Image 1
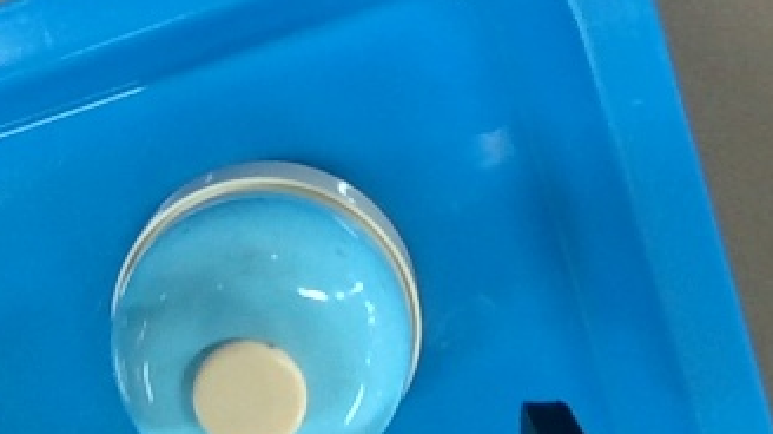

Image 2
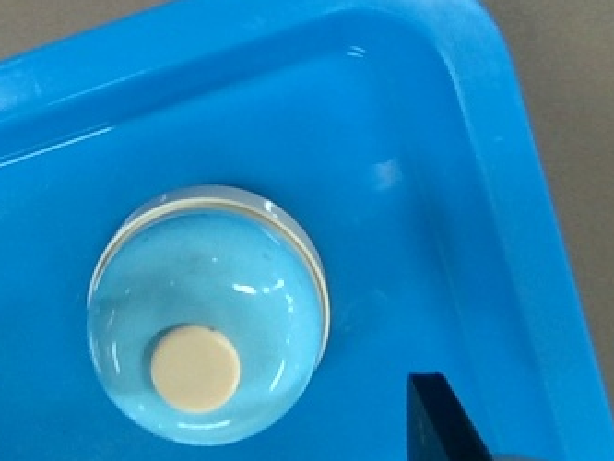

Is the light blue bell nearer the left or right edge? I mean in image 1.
left
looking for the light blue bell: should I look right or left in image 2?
left
